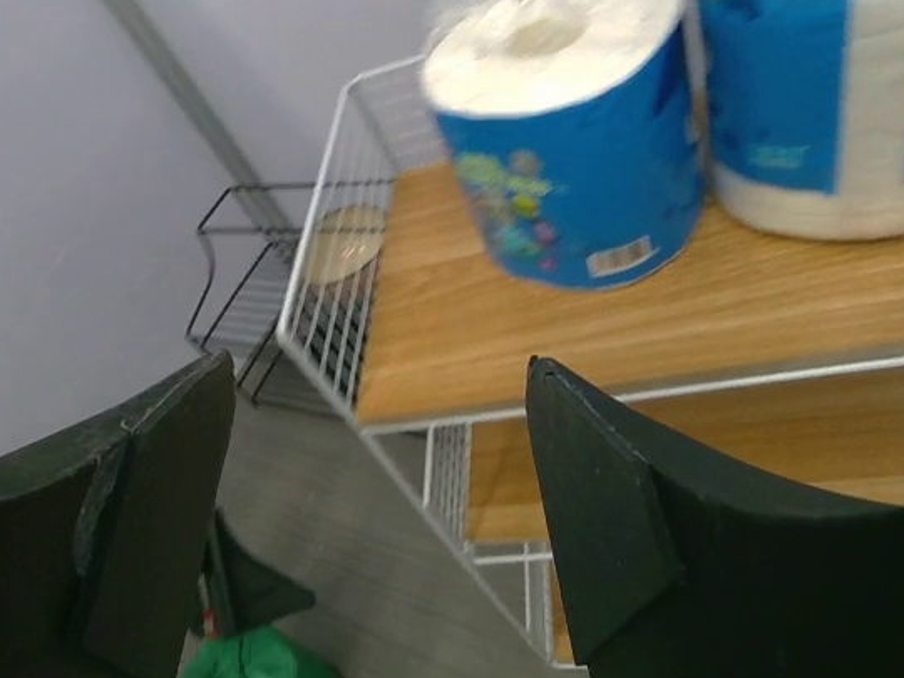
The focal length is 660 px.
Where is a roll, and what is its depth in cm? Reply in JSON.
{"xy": [558, 91], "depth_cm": 22.5}
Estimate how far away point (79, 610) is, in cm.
7.3
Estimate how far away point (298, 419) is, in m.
0.876
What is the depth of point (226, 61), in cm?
87.5
